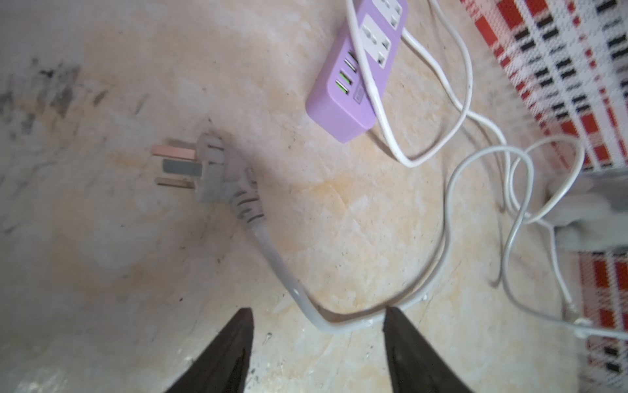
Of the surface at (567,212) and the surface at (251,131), the surface at (567,212) is higher.
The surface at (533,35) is 44 millimetres above the floor.
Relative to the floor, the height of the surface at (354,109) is 30 millimetres.
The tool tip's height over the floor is 62 millimetres.
